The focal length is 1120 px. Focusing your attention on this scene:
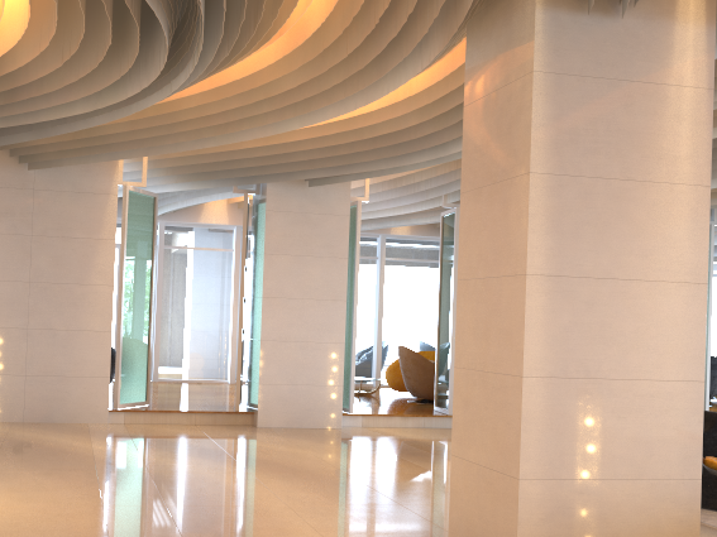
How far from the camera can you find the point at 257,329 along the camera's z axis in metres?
16.4

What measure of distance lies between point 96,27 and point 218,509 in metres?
4.26

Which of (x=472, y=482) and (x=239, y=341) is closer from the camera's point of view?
(x=472, y=482)

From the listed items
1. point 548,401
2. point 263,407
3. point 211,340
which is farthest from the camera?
point 211,340

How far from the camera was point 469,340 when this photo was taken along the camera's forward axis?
774 cm

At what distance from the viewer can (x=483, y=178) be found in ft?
25.1

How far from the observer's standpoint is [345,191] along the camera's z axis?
16.5 meters

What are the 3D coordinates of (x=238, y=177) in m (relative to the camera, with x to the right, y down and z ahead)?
(-1.76, -1.33, 16.48)

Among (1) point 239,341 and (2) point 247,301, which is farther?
(2) point 247,301

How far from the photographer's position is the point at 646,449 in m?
7.01

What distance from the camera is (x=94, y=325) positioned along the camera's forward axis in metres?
15.8

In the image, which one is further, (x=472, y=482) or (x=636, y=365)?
(x=472, y=482)

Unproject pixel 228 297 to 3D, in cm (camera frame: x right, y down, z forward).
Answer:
(-275, 62, 2371)

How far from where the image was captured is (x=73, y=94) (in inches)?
427

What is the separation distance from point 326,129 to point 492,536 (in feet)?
24.8

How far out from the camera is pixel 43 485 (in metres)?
9.87

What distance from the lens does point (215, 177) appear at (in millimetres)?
16502

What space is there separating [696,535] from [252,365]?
10321 millimetres

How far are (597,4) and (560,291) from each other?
1807 millimetres

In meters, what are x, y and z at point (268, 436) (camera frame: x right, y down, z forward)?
(-1.19, 2.24, 14.85)

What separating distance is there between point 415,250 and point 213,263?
447 cm

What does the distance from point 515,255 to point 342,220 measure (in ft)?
31.2

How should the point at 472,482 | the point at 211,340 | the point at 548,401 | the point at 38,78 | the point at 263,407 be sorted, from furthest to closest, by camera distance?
the point at 211,340
the point at 263,407
the point at 38,78
the point at 472,482
the point at 548,401
